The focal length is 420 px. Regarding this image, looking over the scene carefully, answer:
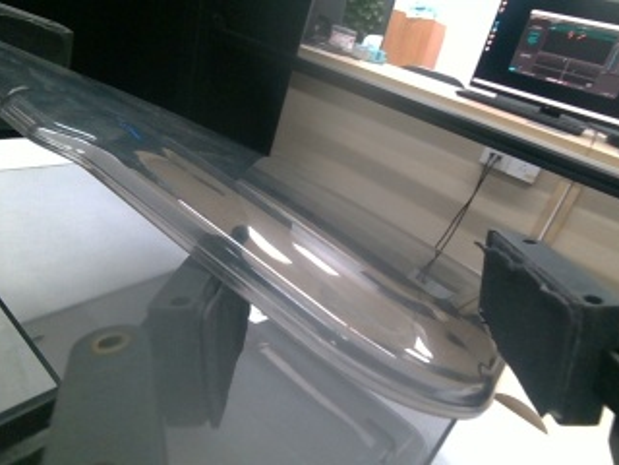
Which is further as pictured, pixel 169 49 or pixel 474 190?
pixel 169 49

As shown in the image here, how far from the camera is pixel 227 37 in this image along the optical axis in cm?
134.3

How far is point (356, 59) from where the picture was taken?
175.0 centimetres

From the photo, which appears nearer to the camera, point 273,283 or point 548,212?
point 273,283

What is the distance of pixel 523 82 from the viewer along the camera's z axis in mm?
1478

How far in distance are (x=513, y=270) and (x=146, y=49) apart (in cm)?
148.9

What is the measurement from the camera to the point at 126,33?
4.141 ft

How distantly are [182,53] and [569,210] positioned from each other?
52.32 inches

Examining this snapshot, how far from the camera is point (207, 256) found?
3.29 inches

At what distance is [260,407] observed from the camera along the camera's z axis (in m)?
0.242

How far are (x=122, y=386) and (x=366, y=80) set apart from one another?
115.0cm

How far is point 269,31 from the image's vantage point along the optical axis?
125.2cm

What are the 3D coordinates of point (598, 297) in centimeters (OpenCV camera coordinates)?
(4.8, 1.1, 6.7)

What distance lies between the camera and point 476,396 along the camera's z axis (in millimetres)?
75

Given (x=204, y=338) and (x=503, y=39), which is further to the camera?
(x=503, y=39)

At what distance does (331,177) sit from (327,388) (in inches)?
55.68

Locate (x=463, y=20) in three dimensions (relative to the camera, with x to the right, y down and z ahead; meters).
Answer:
(1.308, -1.803, 3.490)

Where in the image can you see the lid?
[308,270]
